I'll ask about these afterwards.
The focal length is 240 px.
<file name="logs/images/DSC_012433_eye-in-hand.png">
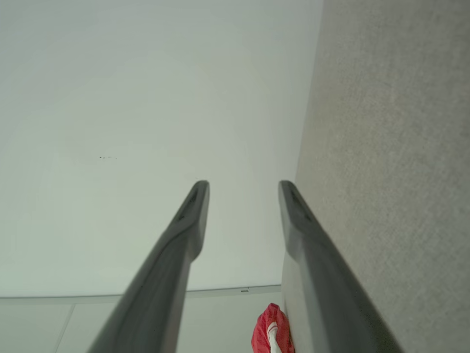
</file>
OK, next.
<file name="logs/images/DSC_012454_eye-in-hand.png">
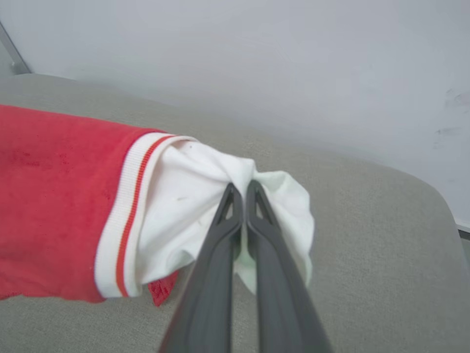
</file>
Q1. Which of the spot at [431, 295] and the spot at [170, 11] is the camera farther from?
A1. spot at [170, 11]

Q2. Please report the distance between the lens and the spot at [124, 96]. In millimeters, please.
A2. 553

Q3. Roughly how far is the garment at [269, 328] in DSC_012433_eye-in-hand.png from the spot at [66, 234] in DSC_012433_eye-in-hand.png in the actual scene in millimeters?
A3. 794

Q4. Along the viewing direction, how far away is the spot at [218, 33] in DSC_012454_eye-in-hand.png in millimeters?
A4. 563

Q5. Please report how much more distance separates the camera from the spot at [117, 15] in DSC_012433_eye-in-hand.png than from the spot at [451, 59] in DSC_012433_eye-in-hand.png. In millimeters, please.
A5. 375

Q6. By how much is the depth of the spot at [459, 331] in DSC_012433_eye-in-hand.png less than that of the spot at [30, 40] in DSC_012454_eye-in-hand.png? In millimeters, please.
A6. 666

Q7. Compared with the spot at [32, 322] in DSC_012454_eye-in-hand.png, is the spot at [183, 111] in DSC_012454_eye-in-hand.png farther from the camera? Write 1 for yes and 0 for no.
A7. 1

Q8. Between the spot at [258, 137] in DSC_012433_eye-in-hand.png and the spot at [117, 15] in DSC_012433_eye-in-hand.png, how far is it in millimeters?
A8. 426

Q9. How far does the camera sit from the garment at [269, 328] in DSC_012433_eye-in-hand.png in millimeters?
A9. 561

